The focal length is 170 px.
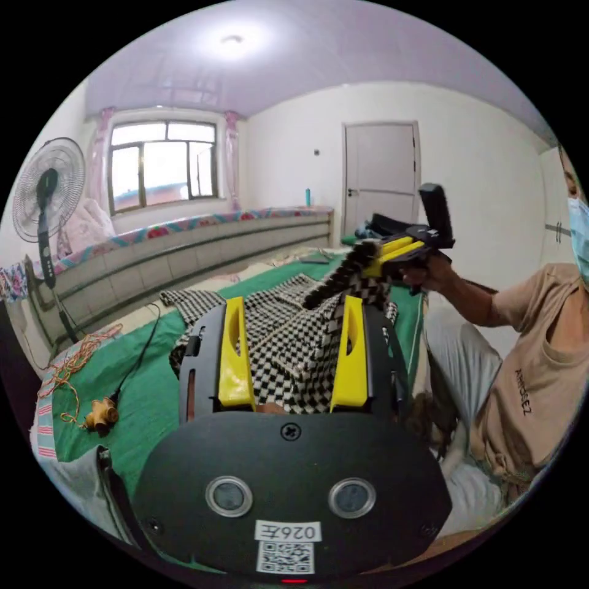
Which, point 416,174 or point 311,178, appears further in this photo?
point 311,178

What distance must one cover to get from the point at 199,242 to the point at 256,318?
99.6 cm

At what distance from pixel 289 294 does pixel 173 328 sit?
42.6cm

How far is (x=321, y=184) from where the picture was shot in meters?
2.324

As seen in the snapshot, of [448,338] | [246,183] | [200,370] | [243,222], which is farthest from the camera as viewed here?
[246,183]

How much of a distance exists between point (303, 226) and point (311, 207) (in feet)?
1.461

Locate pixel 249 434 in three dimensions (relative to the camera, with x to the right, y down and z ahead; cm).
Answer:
(-1.5, 4.3, 4.5)

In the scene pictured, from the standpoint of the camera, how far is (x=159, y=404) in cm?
25.9

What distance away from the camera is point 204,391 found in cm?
6.3

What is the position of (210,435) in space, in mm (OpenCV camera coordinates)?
(-29, 45, 43)

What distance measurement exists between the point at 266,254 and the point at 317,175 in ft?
5.566

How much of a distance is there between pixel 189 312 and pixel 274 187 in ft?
10.140

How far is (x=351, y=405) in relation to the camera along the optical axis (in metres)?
0.062

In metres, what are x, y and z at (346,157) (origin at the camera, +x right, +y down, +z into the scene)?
(0.719, -2.038, 1.915)

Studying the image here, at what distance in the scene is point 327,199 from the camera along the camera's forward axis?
7.800ft

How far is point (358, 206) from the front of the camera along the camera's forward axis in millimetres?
2160

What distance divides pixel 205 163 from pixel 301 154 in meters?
1.900

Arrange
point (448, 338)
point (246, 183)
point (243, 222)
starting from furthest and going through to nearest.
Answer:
1. point (246, 183)
2. point (243, 222)
3. point (448, 338)

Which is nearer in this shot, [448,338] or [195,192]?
[448,338]

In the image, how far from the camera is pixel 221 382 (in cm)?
6.7

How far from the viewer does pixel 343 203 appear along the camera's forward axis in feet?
7.380

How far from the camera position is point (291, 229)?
191.3 cm
